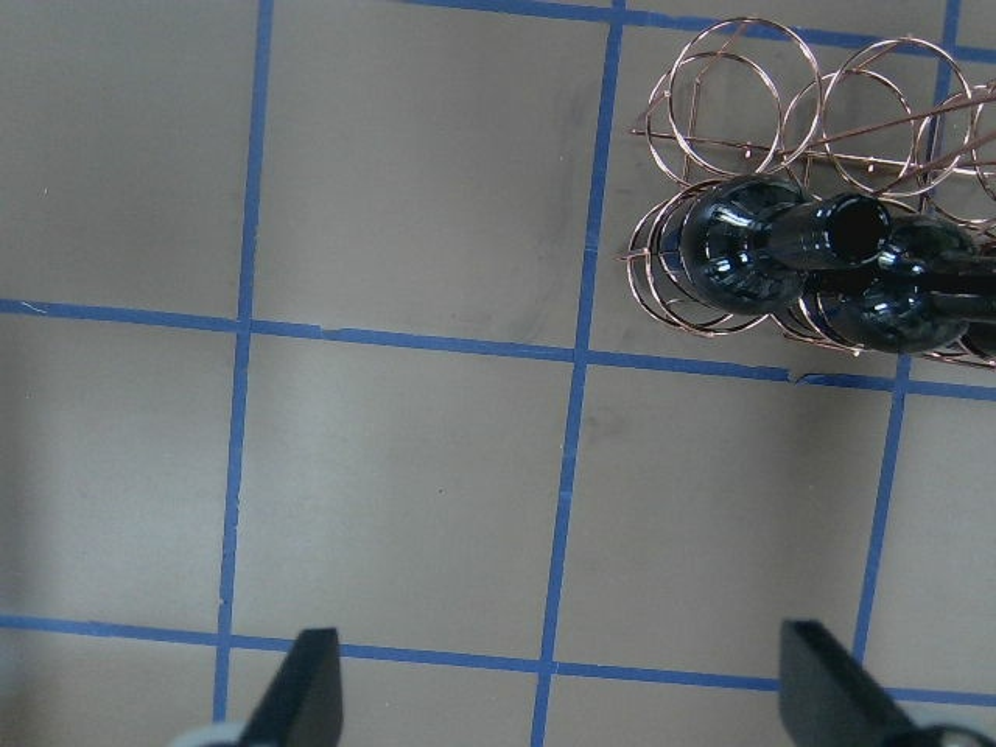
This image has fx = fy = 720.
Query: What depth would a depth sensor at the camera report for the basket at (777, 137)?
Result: 18.3 in
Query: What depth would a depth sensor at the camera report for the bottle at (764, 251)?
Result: 12.7 in
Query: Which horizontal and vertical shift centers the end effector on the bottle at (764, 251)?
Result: Right by 4.1 in and up by 3.7 in
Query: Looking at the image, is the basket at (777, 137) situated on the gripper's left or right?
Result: Right
